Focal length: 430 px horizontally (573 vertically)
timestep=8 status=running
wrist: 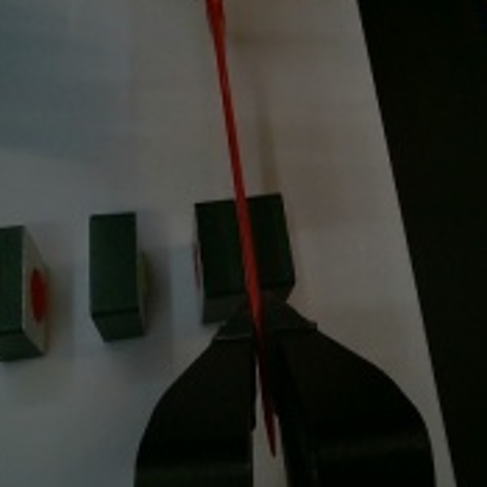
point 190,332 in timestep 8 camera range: 21.0 centimetres
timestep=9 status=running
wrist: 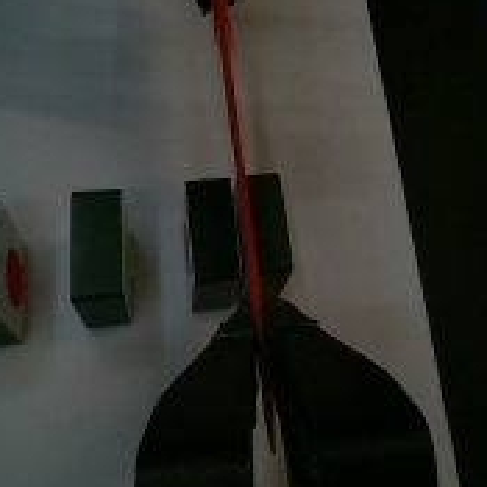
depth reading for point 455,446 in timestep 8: 20.5 centimetres
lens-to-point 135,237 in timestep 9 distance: 20.7 centimetres
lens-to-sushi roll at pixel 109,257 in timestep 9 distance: 16.5 centimetres
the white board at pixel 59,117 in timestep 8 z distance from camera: 24.2 centimetres
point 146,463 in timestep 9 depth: 7.1 centimetres
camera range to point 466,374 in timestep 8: 21.8 centimetres
